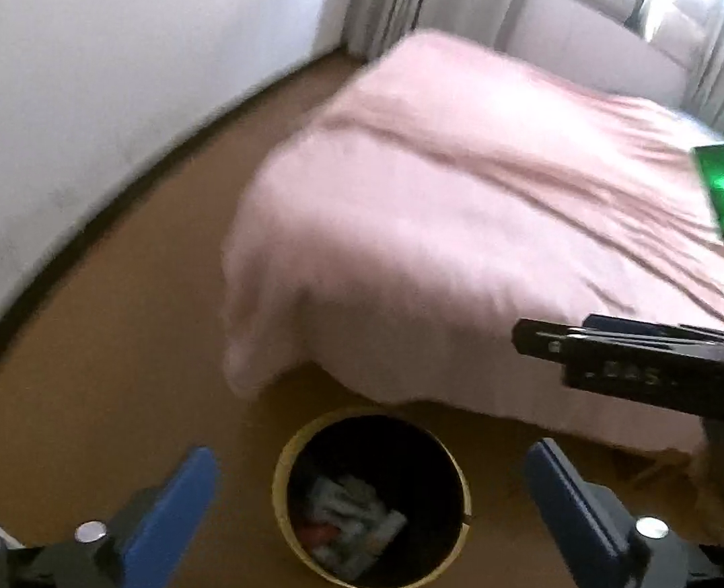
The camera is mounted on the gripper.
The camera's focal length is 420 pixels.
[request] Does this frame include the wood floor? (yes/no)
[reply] Yes.
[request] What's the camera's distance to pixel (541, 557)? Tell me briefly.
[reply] About 66.8 centimeters from the camera.
